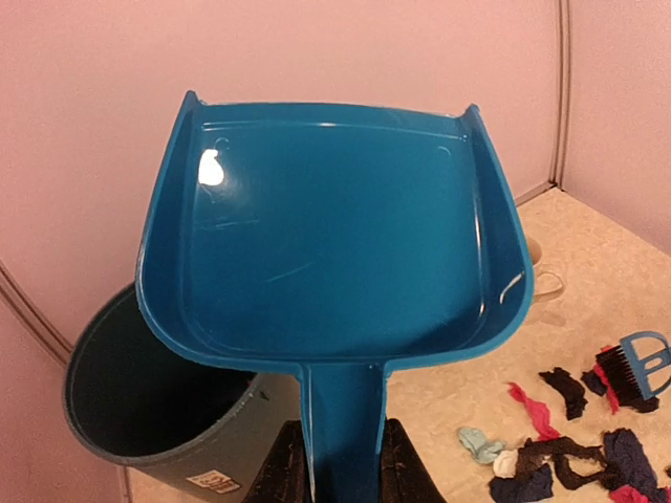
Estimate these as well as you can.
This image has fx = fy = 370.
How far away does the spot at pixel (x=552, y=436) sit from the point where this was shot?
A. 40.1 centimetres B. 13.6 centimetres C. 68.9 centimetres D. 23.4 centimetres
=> A
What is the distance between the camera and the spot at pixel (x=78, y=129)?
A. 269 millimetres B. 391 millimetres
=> B
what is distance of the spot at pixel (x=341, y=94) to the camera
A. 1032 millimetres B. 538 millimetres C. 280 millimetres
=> B
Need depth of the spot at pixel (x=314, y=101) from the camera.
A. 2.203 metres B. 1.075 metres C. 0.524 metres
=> C
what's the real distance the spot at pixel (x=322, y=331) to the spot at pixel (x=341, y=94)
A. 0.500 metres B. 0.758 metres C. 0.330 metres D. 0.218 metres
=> A
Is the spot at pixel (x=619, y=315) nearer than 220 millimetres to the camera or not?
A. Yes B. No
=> B
